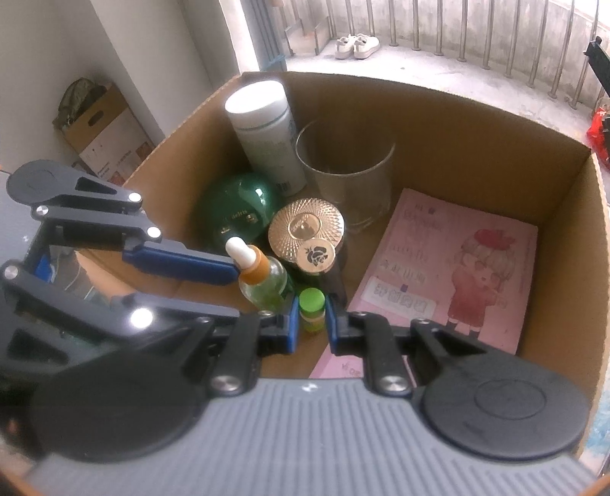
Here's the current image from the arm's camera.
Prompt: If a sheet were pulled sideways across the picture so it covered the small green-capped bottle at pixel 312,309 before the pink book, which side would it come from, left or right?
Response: Left.

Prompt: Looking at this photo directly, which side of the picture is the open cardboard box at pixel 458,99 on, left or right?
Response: Right.

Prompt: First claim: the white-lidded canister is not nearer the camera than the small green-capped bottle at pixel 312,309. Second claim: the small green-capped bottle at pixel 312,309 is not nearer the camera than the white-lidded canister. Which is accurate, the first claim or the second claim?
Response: The first claim.

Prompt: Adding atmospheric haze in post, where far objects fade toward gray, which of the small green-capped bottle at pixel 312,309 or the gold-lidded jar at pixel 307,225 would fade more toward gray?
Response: The gold-lidded jar.

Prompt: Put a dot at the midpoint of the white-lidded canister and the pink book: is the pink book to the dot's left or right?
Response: Right.

